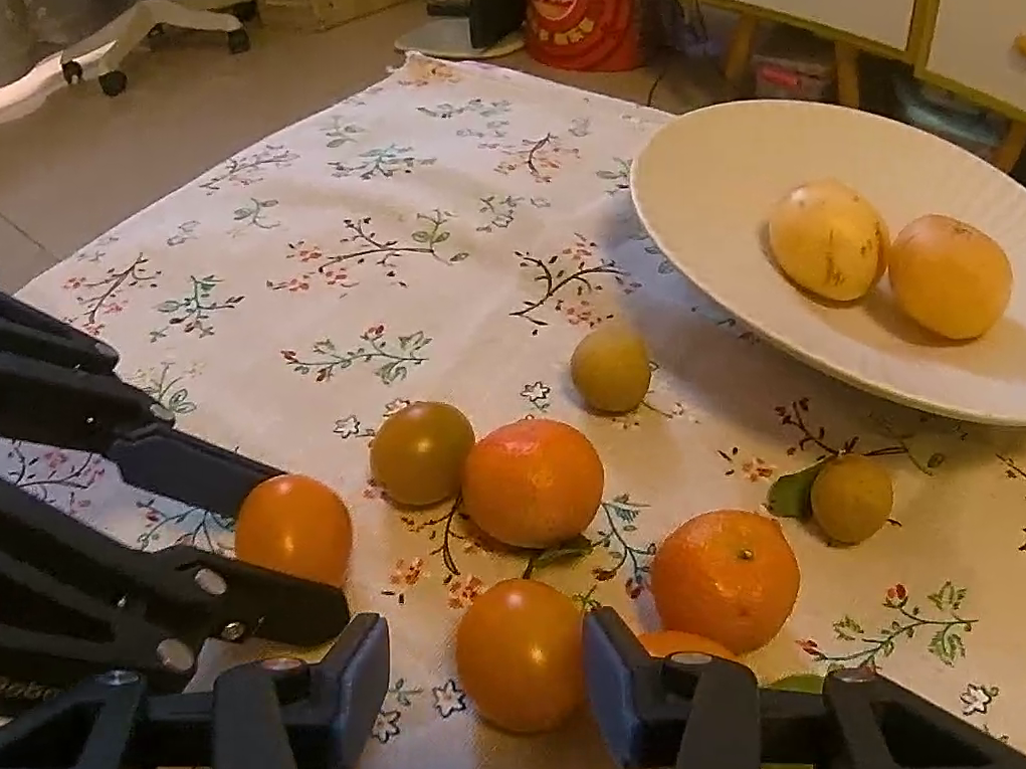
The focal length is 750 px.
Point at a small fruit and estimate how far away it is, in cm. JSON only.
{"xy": [521, 660], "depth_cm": 16.1}
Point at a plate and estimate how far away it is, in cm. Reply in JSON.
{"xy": [710, 175], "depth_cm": 28.9}
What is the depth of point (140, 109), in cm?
135.3
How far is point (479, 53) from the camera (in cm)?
129.5
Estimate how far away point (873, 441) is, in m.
0.22
